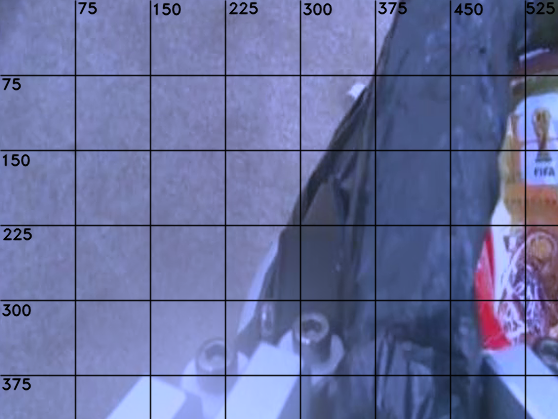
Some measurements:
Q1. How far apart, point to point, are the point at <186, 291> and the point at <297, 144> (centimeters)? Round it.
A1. 21

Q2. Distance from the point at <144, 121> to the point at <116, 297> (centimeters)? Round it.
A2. 17

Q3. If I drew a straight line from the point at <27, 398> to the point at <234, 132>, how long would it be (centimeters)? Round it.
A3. 31

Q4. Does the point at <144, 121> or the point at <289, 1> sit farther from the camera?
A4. point at <289, 1>

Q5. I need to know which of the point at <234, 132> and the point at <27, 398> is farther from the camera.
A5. point at <234, 132>

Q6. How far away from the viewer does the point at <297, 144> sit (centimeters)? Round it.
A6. 63

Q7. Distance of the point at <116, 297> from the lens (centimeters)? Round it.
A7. 51

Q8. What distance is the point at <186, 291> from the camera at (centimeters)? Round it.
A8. 53

